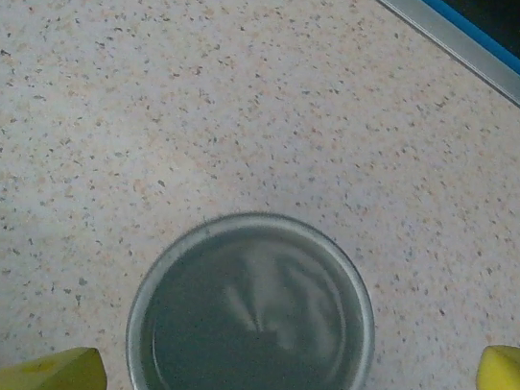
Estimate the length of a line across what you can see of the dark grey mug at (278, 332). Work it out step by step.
Physical size ≈ 7.5 cm
Opposite edges: (127, 332), (373, 332)
Size in pixels = 373 - 127 = 246 px
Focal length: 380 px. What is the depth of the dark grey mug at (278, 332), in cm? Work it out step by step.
Distance = focal length × physical size / size in pixels = 380 × 7.5 / 246 = 11.6 cm
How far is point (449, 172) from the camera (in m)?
0.259
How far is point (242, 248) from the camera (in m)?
0.114
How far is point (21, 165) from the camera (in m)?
0.205
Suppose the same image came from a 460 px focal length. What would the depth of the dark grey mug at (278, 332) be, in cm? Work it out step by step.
Distance = focal length × physical size / size in pixels = 460 × 7.5 / 246 = 14.0 cm
